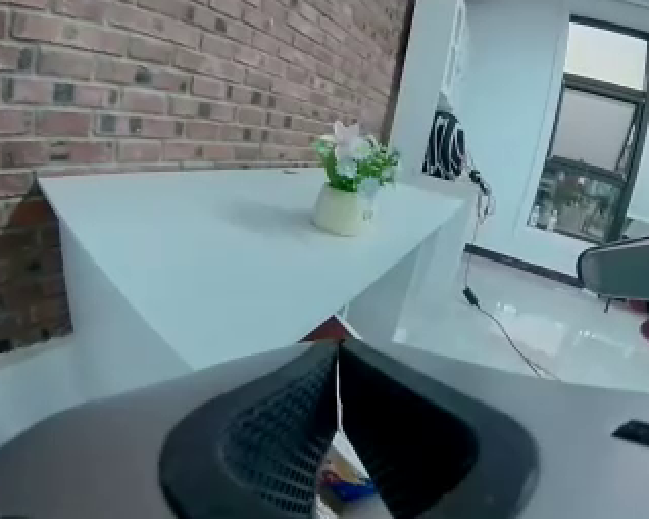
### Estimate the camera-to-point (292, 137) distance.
3.5 ft

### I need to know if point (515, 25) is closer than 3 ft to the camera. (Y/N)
N

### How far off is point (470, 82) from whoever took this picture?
7.8 ft

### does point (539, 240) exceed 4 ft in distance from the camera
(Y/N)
Y

